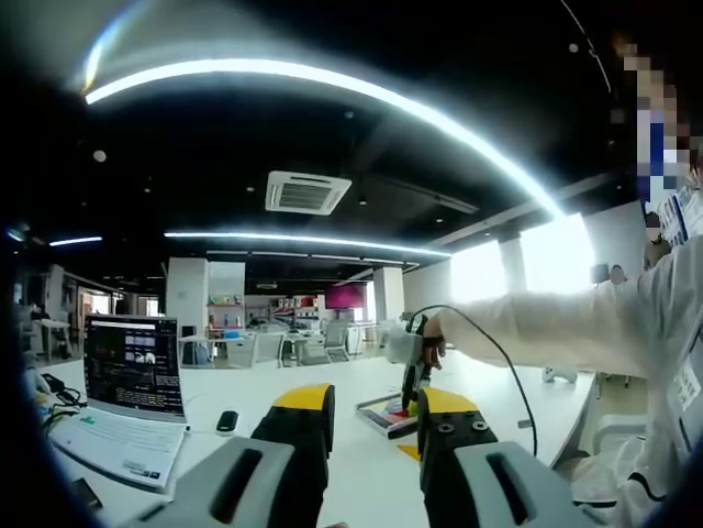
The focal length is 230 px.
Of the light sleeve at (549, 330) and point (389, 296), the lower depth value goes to the light sleeve at (549, 330).
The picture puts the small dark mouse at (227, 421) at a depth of 38 centimeters.
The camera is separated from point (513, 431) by 30 centimeters.
